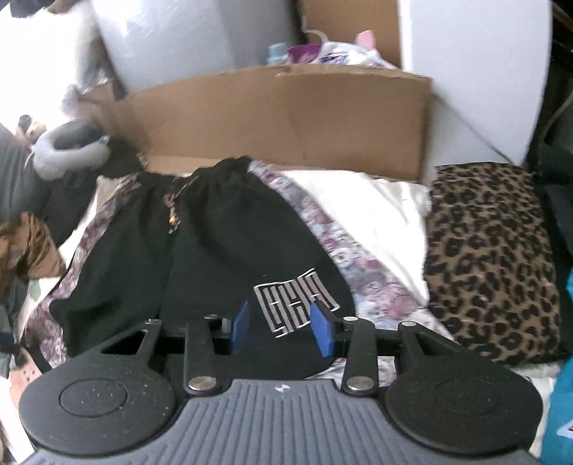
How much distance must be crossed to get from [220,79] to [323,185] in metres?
0.288

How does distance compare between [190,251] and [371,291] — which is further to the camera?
[190,251]

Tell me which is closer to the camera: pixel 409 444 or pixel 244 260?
pixel 409 444

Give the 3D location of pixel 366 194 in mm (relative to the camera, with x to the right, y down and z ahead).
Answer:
(132, -64, 432)

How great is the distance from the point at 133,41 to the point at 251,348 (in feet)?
2.455

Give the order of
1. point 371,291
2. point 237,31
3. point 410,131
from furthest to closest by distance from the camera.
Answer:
1. point 237,31
2. point 410,131
3. point 371,291

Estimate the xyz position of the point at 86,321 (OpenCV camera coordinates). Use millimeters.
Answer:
(-331, 144, 335)

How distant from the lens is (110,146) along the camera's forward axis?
2.239 ft

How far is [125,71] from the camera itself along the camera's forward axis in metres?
0.552

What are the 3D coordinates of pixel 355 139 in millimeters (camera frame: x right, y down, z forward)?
(120, -163, 441)

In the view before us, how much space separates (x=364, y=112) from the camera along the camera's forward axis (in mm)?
393

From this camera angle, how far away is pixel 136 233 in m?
0.442

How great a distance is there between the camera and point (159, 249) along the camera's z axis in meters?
0.419

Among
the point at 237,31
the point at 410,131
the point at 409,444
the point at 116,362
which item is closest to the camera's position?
the point at 409,444

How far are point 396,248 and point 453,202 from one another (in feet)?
0.344

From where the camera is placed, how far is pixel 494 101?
0.988 feet

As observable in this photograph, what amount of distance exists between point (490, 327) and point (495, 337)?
0.49 inches

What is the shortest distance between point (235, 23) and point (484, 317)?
0.684 meters

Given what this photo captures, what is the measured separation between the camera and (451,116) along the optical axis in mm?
346

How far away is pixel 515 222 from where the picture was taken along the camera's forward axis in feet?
0.861

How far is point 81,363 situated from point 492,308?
33.6cm

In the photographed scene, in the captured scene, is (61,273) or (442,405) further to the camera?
(61,273)

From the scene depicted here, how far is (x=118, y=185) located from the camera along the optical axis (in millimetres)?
615
